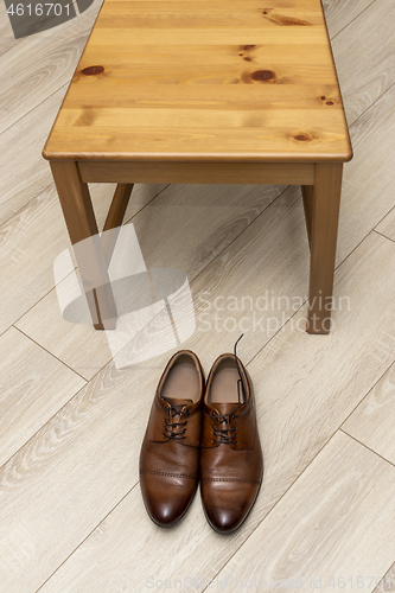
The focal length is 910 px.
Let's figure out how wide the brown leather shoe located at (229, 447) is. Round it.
0.1 m.
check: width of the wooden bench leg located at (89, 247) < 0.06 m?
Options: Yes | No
Yes
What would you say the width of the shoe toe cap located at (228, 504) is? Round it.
0.1 m.
